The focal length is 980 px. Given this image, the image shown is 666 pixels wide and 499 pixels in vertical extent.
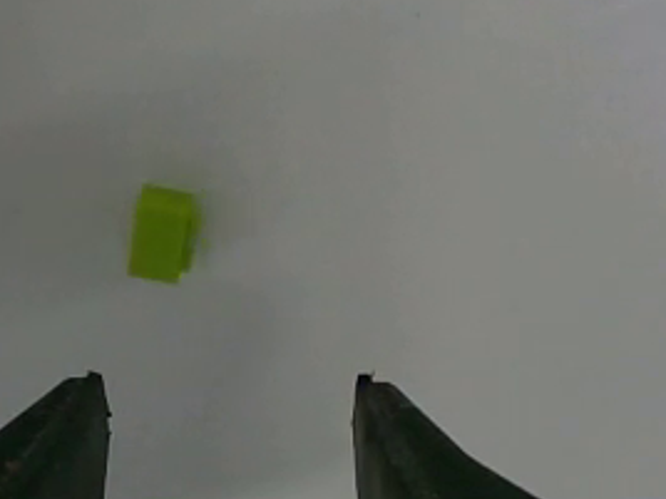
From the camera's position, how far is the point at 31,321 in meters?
0.192

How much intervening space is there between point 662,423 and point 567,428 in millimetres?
19

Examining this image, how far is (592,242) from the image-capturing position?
7.09 inches

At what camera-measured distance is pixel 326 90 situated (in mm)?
168

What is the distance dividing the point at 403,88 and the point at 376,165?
0.049 feet

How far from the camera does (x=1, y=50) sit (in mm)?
165

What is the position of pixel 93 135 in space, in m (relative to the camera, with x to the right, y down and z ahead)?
(-0.043, -0.020, 0.173)

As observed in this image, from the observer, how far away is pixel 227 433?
20.5 cm

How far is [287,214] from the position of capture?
0.179 m

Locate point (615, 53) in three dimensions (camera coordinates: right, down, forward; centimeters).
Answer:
(4.6, -3.2, 16.3)

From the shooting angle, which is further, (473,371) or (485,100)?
(473,371)

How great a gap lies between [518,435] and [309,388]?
0.044 meters

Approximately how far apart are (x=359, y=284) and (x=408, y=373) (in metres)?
0.023

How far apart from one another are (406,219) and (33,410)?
79 mm

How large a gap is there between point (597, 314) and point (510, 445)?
35mm

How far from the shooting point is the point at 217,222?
180mm

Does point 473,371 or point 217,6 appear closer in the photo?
point 217,6

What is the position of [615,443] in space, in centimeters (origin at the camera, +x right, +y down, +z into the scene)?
(5.7, 4.0, 20.2)

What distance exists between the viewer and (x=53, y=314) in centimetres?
19.2

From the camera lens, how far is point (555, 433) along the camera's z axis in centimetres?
20.2
